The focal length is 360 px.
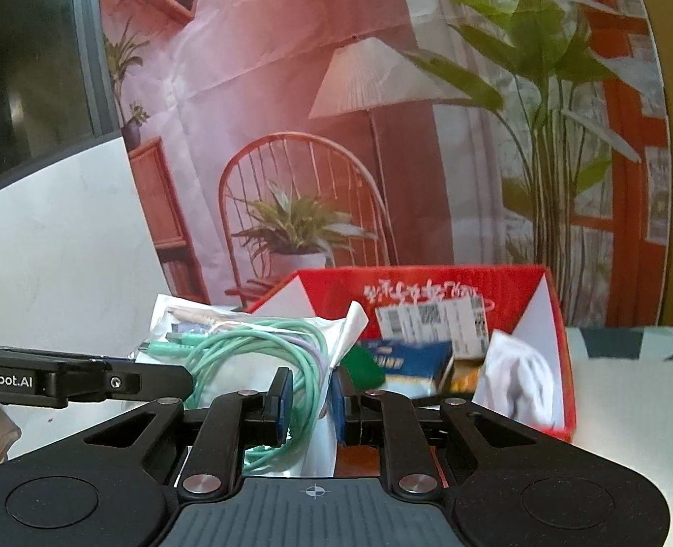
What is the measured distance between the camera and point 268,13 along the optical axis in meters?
0.574

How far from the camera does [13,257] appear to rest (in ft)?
3.020

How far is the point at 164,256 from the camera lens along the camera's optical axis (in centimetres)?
102.3

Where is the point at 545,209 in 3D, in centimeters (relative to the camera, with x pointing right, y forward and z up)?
(33.2, 50.9, 10.3)

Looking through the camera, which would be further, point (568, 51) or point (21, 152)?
point (21, 152)

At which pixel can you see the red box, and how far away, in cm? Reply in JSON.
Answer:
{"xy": [427, 281], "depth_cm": 40.1}

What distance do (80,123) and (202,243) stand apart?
0.844m

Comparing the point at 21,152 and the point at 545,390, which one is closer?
the point at 545,390

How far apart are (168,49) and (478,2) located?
0.700 metres

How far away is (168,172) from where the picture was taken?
872mm

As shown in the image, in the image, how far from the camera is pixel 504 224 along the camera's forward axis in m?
0.557

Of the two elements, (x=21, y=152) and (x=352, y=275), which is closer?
(x=352, y=275)

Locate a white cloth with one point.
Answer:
[520,379]

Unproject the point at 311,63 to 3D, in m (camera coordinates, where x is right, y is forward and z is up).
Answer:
(-0.040, 0.590, 0.381)

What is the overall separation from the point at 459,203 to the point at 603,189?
248 millimetres

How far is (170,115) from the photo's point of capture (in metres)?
0.791

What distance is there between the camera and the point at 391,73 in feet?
1.762

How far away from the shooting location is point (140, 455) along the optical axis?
2.29 inches

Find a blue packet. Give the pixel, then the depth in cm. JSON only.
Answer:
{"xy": [412, 364], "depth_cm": 35.5}
